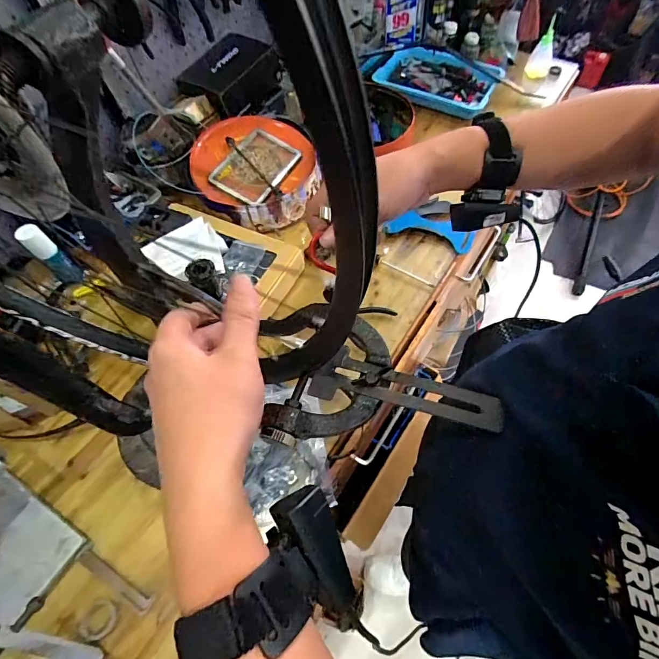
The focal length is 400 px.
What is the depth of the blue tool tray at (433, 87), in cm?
109.3
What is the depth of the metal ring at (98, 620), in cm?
53.5
